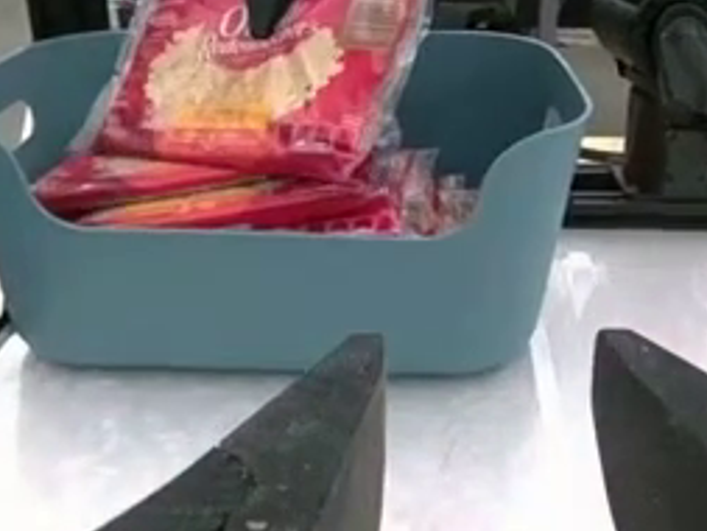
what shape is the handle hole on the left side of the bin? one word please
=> oval
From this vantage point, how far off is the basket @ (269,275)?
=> Its depth is about 360 millimetres.
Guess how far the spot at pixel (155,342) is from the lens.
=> Roughly 386 millimetres.
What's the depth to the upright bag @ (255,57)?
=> Maybe 405 millimetres.
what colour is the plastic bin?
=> the bin is a muted blue-teal.
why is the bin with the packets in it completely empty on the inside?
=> it isn't empty, it has packets in it
